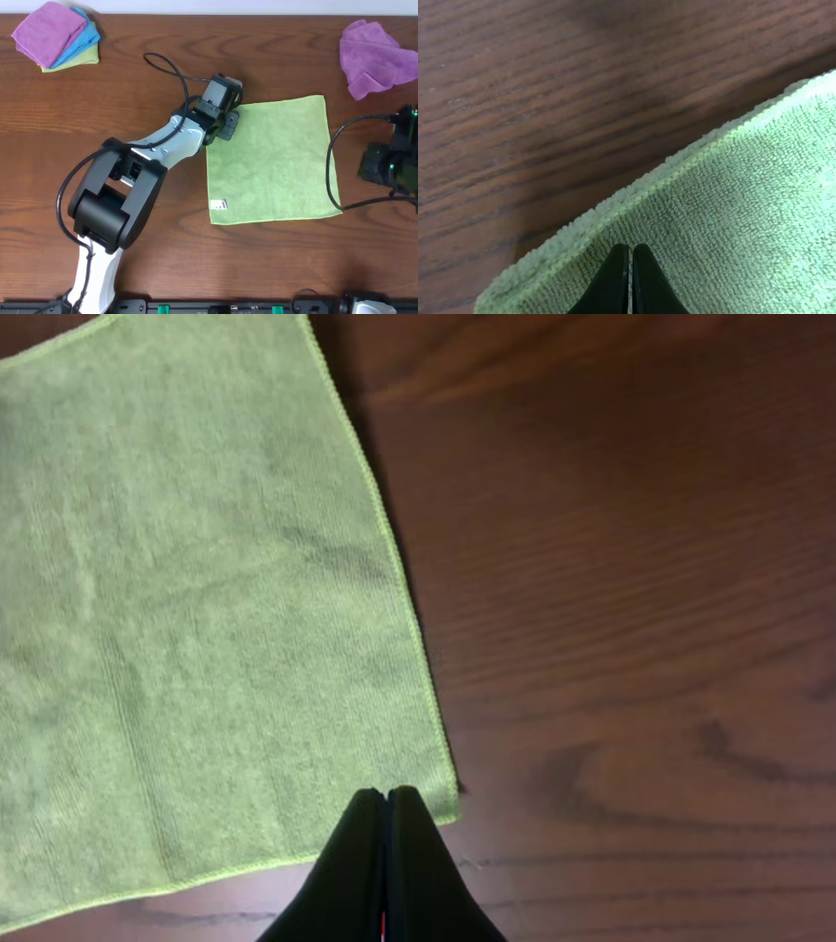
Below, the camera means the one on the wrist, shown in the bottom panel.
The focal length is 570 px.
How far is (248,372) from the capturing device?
288 millimetres

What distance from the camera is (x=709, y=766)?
0.902 feet

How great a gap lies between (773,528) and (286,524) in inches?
9.21

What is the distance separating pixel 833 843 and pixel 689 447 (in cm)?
19.5

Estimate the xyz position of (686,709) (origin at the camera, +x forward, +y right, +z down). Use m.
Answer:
(0.275, 0.127, 0.038)

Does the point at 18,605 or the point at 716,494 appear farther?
the point at 18,605

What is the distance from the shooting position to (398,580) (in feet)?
0.93

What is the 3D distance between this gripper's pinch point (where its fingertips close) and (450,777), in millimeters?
193

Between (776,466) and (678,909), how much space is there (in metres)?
0.21

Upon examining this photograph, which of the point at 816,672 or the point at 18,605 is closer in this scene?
the point at 816,672

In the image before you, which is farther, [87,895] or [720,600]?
[87,895]

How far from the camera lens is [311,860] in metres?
0.29

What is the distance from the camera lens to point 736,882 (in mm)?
275

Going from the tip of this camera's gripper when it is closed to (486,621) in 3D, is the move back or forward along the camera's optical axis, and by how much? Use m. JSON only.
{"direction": "forward", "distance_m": 0.187}

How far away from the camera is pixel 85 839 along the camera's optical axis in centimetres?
29.7

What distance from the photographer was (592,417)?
0.909ft

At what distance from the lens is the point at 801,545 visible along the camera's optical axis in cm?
27.1

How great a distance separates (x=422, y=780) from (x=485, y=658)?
0.225ft

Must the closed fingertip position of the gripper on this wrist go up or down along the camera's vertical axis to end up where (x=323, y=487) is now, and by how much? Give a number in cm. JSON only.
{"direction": "up", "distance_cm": 10.6}

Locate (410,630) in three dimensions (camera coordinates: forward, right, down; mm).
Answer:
(284, -4, 1)

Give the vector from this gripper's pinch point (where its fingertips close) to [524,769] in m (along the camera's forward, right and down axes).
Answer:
(0.186, 0.058, 0.035)

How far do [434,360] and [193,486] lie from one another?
0.458ft

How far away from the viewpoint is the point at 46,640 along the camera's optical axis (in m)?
0.30

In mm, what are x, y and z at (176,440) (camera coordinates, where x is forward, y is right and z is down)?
(291, -128, -100)

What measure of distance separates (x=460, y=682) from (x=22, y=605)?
244 millimetres
